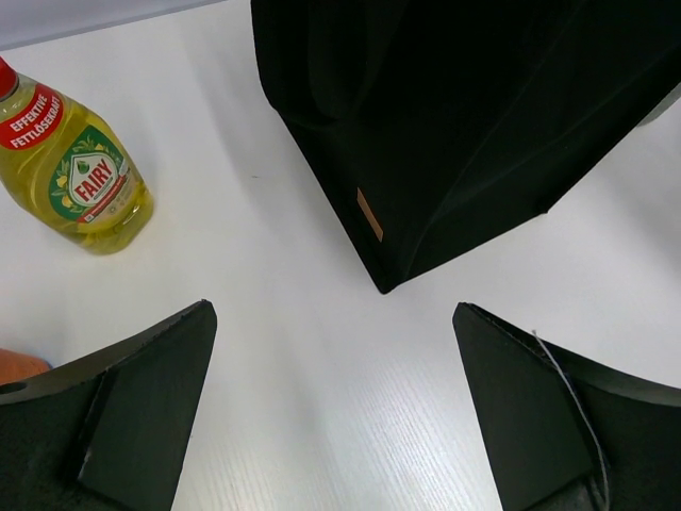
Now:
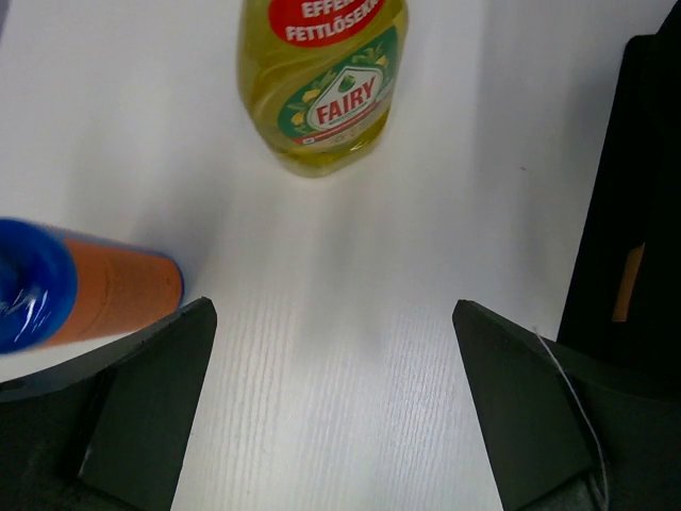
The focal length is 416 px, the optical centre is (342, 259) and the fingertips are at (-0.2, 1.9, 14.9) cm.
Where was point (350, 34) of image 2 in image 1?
[50, 132]
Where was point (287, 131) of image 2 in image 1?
[67, 214]
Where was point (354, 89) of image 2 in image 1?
[93, 170]
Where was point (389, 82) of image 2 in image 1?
[123, 161]
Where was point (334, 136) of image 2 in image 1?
[107, 208]
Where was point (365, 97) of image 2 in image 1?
[107, 174]
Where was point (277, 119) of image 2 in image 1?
[52, 208]
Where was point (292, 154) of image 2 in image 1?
[90, 235]
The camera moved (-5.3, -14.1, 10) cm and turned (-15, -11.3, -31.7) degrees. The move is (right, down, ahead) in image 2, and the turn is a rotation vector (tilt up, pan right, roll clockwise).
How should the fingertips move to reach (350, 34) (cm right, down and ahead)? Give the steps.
Same point in image 1: (50, 132)
Lens distortion: small
Corrected for the turn = (50, 132) rotated by (15, 11.3, 31.7) degrees = (262, -105)
Parallax in y = -105 − 34 = -139 px
Pixels from centre = -105 − 259 = -364 px
Depth = (focal length × move down − pixels from centre × move ahead) ÷ parallax = (416 × (-14.1) − (-364) × 10) ÷ (-139) = (-5865.6 − (-3640)) ÷ (-139) = -2225.6 ÷ (-139) = 16.0 cm
Right of the camera = (x − centre x) × depth ÷ focal length = (350 − 342) × 16.0 ÷ 416 = 0.3 cm
Down from the camera = (y − centre y) × depth ÷ focal length = (34 − 259) × 16.0 ÷ 416 = -8.7 cm
Offset = (right, down, depth) − fingertips = (0.3, -8.7, 16.0) − (-0.2, 1.9, 14.9) = (0.5, -10.6, 1.1) cm
Between the fingers? no
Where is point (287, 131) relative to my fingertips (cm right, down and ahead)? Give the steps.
Same point in image 1: (67, 214)
Lens distortion: small
Corrected for the turn = (67, 214) rotated by (15, 11.3, 31.7) degrees = (240, -9)
Parallax in y = -9 − 131 = -140 px
Pixels from centre = -9 − 259 = -268 px
Depth = (focal length × move down − pixels from centre × move ahead) ÷ parallax = (416 × (-14.1) − (-268) × 10) ÷ (-140) = (-5865.6 − (-2680)) ÷ (-140) = -3185.6 ÷ (-140) = 22.8 cm
Right of the camera = (x − centre x) × depth ÷ focal length = (287 − 342) × 22.8 ÷ 416 = -3.0 cm
Down from the camera = (y − centre y) × depth ÷ focal length = (131 − 259) × 22.8 ÷ 416 = -7.0 cm
Offset = (right, down, depth) − fingertips = (-3.0, -7.0, 22.8) − (-0.2, 1.9, 14.9) = (-2.8, -8.9, 7.9) cm
Between the fingers? no
